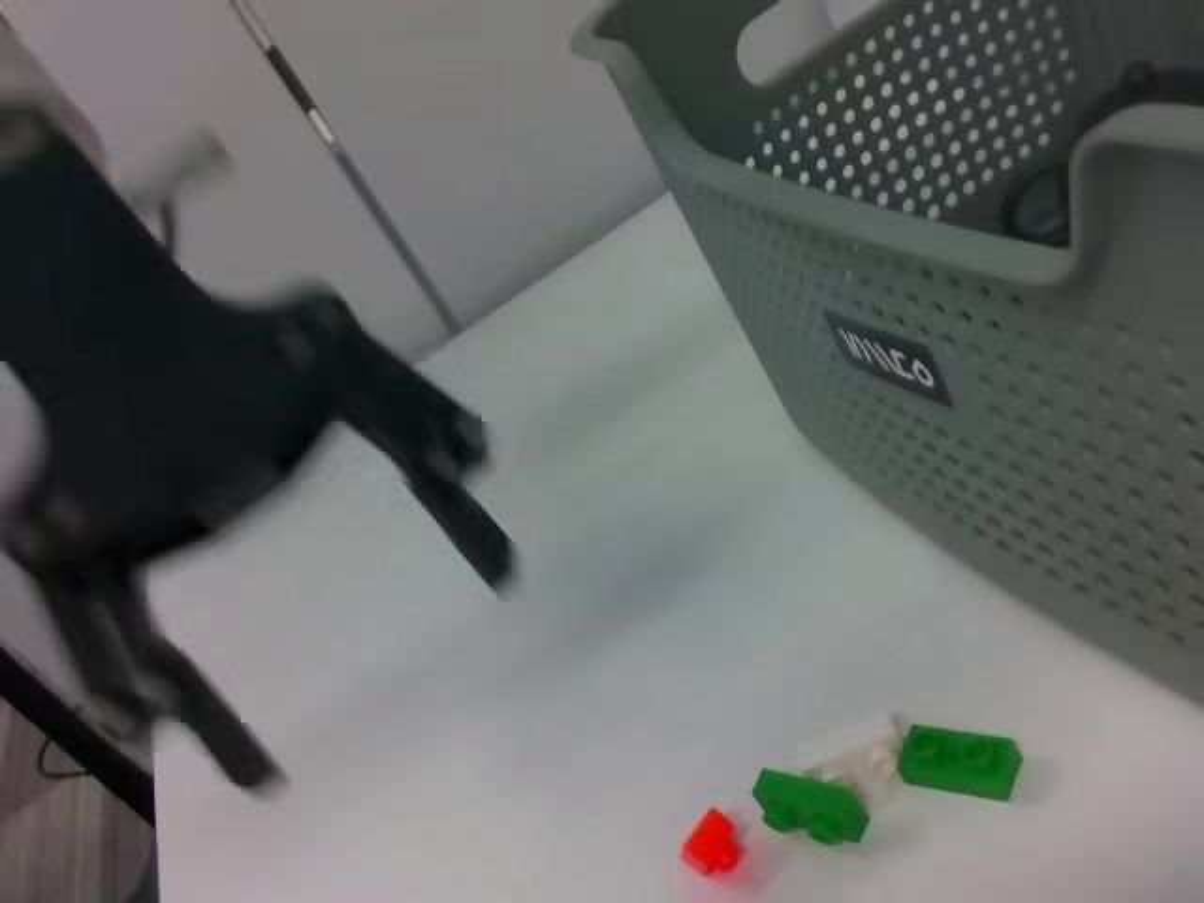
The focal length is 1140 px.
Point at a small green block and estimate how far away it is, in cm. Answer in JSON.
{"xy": [943, 760], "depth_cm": 33.5}
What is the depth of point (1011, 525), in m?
0.332
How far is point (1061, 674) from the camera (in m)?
0.347
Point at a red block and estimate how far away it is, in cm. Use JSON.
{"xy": [712, 851], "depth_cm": 34.5}
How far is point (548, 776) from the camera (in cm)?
41.8
